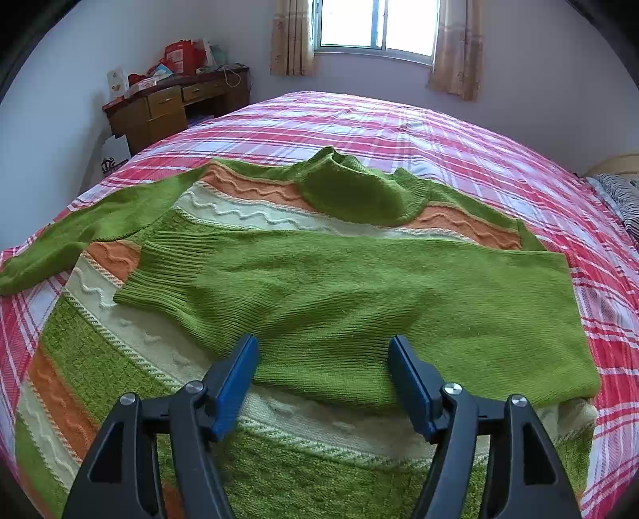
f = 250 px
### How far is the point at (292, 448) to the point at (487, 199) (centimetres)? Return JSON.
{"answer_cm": 32.1}

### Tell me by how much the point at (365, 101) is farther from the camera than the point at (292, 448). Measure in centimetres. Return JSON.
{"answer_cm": 67.9}

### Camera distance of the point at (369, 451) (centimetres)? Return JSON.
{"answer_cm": 8.1}

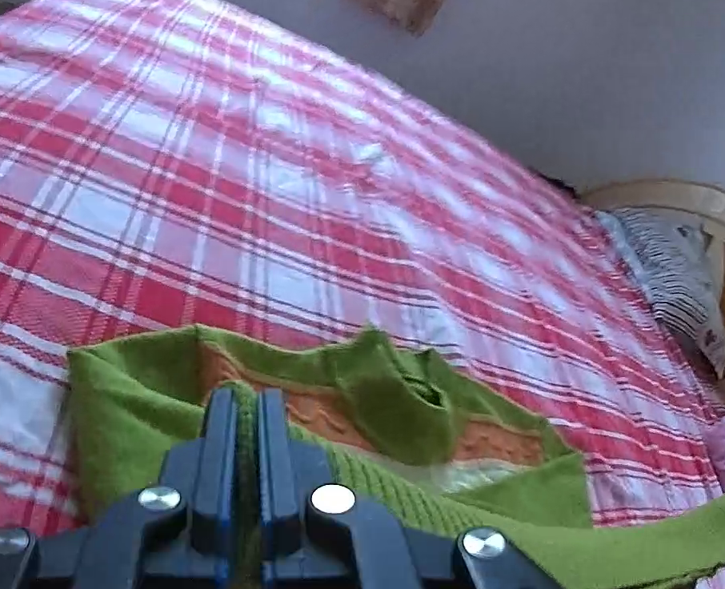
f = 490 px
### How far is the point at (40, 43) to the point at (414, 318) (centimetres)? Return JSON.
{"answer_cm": 51.4}

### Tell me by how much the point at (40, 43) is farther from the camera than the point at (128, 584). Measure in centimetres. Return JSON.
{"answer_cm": 36.3}

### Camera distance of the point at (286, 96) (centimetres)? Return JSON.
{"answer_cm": 69.4}

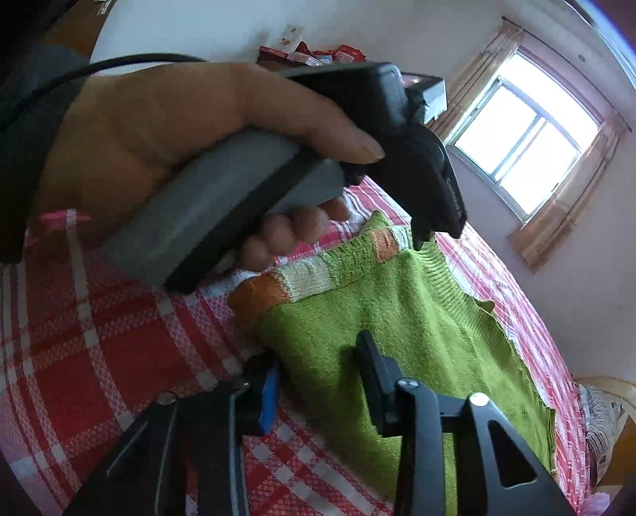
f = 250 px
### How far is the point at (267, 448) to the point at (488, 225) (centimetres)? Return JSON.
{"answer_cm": 212.6}

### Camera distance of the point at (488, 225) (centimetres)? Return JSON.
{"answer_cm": 161.7}

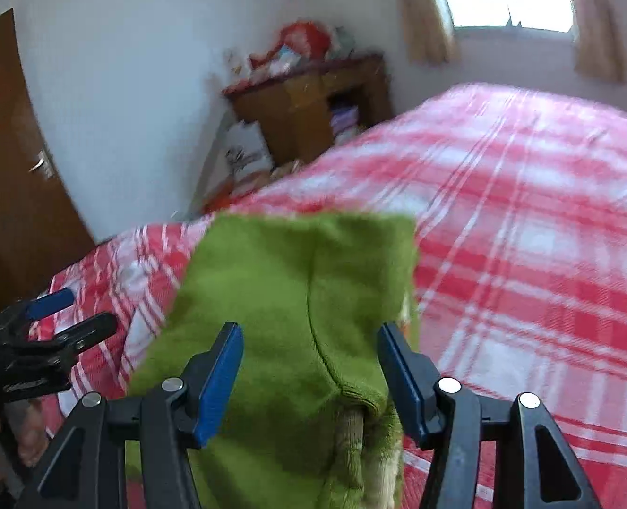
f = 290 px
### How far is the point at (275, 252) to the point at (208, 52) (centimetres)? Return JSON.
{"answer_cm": 192.7}

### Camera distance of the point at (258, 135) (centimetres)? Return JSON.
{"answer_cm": 167.5}

